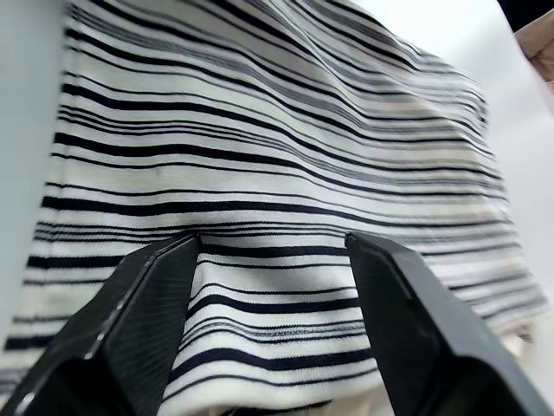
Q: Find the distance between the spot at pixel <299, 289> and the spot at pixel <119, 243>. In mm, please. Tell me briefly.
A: From the spot at pixel <299, 289> to the spot at pixel <119, 243> it is 64 millimetres.
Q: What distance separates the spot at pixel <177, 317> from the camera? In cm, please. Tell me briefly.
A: From where the picture was taken, the spot at pixel <177, 317> is about 7.6 centimetres away.
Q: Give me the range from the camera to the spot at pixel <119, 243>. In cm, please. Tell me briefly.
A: Relative to the camera, the spot at pixel <119, 243> sits at a depth of 8.6 centimetres.
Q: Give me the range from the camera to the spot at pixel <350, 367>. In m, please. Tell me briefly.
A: In this image, the depth of the spot at pixel <350, 367> is roughly 0.096 metres.
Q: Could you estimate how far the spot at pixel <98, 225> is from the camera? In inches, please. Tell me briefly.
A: The spot at pixel <98, 225> appears at a camera distance of 3.4 inches.
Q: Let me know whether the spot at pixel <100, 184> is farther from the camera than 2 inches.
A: Yes
